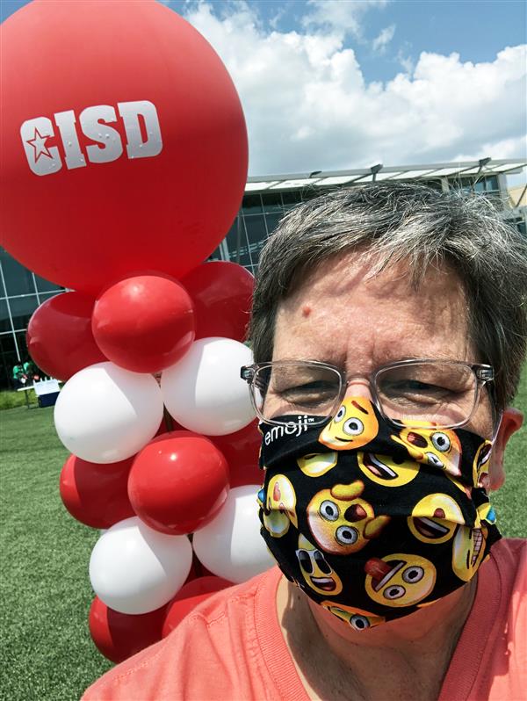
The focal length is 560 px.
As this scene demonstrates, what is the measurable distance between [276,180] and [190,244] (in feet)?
46.9

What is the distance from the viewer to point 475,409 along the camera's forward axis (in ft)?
4.16

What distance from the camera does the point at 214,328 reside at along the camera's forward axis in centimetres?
273

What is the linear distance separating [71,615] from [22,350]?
19.6m

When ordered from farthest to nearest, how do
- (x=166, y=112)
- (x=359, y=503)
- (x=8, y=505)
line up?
(x=8, y=505) > (x=166, y=112) > (x=359, y=503)

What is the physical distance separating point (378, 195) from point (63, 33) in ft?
5.43

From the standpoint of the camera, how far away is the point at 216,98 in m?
2.50

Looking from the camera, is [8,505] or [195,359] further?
[8,505]

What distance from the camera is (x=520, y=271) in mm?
1428

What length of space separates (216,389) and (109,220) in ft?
2.80

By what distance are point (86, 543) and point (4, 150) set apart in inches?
158

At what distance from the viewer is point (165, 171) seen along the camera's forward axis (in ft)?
7.82

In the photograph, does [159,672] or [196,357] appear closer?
[159,672]

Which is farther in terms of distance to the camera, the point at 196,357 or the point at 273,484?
the point at 196,357

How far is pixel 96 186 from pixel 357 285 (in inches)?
58.4

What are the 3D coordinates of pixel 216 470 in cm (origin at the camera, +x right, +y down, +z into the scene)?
(-20, 52, 245)

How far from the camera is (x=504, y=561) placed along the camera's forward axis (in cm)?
136

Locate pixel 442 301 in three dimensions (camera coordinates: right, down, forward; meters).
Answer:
(0.41, -0.11, 1.28)

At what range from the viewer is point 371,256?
1285 millimetres

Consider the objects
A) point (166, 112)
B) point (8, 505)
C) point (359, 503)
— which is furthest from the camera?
point (8, 505)

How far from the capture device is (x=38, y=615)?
157 inches

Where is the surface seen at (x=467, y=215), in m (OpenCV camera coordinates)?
(0.50, -0.33, 1.37)

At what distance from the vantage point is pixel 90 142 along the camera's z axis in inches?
89.7
